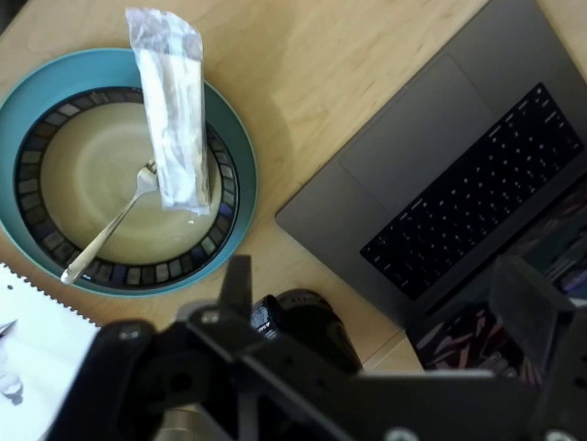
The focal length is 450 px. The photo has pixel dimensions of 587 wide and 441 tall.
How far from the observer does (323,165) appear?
50.2cm

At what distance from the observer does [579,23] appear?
0.494 metres

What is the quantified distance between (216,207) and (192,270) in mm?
69

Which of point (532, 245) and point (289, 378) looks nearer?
point (289, 378)

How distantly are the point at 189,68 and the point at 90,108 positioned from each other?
0.352 feet

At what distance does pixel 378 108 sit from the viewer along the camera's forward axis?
49.0 centimetres

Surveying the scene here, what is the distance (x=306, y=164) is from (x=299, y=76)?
3.72 inches

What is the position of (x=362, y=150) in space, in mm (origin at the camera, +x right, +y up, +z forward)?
(77, 77, 499)

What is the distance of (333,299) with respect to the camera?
57.7 centimetres

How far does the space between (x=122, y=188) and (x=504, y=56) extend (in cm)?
42.4

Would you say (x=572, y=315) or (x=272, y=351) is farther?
(x=572, y=315)

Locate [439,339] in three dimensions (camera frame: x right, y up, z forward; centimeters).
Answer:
(17.6, -14.3, 54.4)

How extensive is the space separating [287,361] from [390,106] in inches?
17.14

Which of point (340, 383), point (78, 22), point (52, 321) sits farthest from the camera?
point (52, 321)

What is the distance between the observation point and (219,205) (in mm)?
462

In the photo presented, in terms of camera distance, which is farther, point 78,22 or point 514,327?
point 78,22

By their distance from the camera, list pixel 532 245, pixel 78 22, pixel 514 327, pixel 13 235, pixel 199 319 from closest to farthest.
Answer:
pixel 199 319 → pixel 514 327 → pixel 78 22 → pixel 13 235 → pixel 532 245

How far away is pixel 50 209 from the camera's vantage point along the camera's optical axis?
0.423 m

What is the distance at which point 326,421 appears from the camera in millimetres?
74

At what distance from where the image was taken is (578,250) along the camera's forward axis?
475 mm

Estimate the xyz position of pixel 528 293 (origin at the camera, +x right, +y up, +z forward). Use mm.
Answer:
(71, -22, 137)

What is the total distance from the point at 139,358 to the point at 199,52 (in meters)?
0.303

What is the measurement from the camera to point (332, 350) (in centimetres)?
44.7
